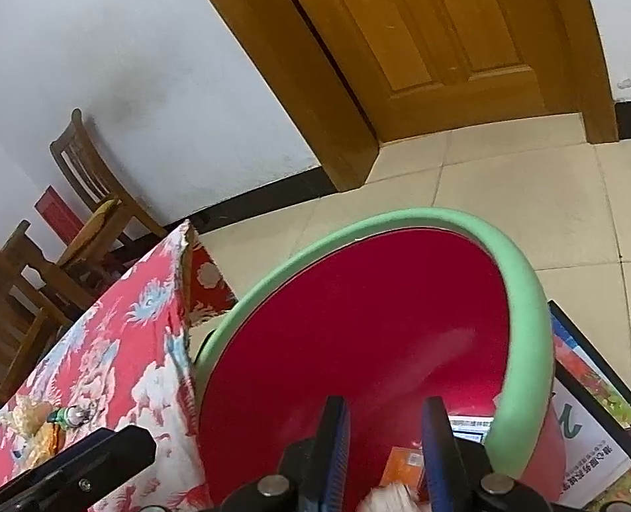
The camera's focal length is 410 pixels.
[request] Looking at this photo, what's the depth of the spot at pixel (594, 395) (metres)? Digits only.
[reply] 0.322
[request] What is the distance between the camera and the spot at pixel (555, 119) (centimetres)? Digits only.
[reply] 113.6
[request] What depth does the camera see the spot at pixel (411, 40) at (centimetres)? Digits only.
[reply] 122.6
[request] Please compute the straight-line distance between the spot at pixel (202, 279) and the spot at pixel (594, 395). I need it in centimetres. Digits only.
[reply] 48.7
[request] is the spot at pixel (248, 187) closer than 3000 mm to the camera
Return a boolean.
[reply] True
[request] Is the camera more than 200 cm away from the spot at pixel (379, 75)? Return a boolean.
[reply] False
